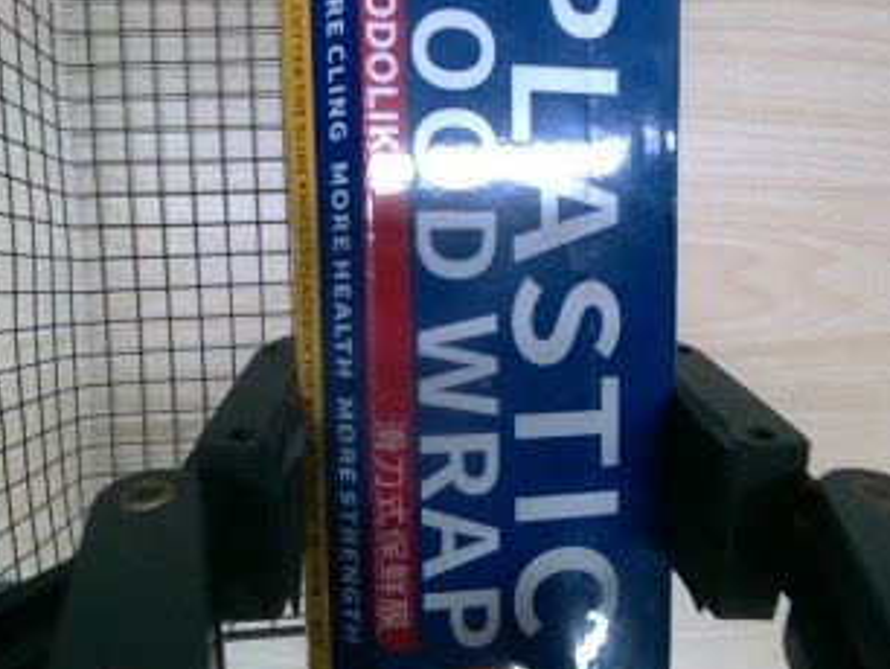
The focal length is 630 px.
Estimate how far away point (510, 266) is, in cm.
7.6
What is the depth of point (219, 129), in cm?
26.0
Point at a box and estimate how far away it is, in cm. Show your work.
Position in the image: (481, 103)
Opposite edges: (301, 340), (673, 340)
Span in the image = 673 − 301 = 372 px
Real span ≈ 4.7 cm
Distance from the camera = focal length × real span / span in the image = 630 × 4.7 / 372 = 8.0 cm
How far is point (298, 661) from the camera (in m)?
0.287
